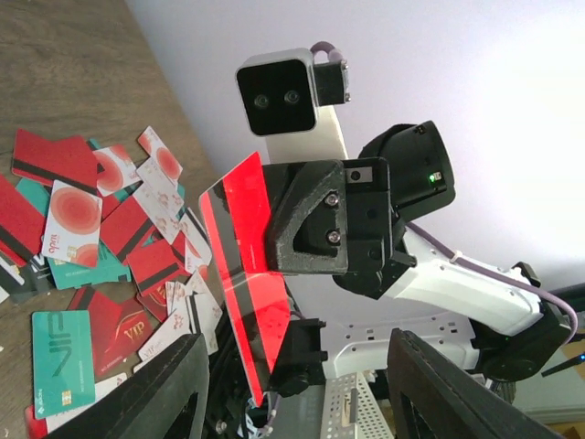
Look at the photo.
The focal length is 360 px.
Looking at this photo's reflection in a mirror, which side of the picture is the white card at (74, 219) on, left or right? -> Right
Assuming grippers parked at each side edge of the image and the closer one picks things up, will the right gripper pick up the white card at (74, 219)? -> No
